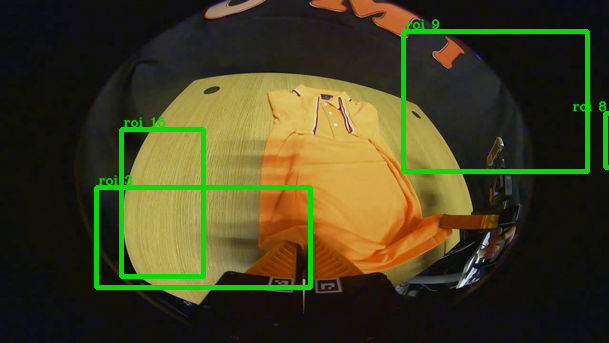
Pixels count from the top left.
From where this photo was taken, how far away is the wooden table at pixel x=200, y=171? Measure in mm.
239 mm
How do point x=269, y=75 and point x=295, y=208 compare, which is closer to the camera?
point x=295, y=208
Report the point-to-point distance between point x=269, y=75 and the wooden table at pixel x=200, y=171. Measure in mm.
474 mm
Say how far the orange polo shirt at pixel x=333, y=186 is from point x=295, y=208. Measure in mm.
82 mm
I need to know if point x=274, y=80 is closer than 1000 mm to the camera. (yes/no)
yes
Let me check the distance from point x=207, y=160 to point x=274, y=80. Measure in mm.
397 mm
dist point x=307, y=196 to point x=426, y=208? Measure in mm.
297 mm
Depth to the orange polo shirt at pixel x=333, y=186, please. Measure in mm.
265 mm
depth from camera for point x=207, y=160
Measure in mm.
252 mm
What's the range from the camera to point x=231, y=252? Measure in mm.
186 mm
